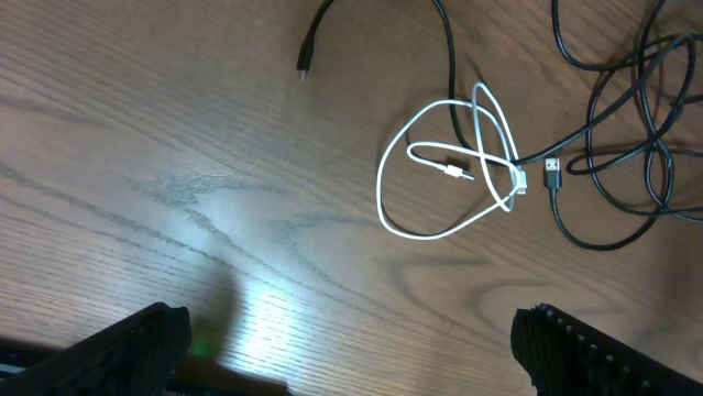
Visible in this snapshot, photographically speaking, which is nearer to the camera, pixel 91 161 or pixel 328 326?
pixel 91 161

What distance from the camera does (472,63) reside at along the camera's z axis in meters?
0.315

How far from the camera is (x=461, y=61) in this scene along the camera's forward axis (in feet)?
1.027

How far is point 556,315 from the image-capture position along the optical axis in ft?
0.281

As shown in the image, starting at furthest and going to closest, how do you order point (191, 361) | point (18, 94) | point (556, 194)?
point (556, 194)
point (191, 361)
point (18, 94)

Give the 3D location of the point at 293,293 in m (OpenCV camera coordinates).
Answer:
(-0.054, 0.089, 0.335)

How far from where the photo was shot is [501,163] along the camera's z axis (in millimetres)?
333

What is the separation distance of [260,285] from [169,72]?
7.61 inches

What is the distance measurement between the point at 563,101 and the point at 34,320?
51.1 centimetres

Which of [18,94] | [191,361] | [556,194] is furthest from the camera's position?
[556,194]

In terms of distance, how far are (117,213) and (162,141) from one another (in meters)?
0.071

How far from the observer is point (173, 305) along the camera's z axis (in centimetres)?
31.7

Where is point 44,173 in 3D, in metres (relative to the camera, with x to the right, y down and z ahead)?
(-0.238, -0.019, 0.275)

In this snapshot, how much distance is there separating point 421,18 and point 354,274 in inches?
9.25

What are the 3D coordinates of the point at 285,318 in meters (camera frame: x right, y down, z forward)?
(-0.063, 0.114, 0.339)

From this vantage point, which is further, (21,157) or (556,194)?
(556,194)

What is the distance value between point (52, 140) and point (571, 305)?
520 mm

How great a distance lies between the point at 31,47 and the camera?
255 millimetres

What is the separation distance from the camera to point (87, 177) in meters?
0.281

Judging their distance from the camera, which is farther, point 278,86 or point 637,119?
point 637,119

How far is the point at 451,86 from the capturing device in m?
0.314

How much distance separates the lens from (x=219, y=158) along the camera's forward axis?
29.5cm

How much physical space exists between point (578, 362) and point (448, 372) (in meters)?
0.354
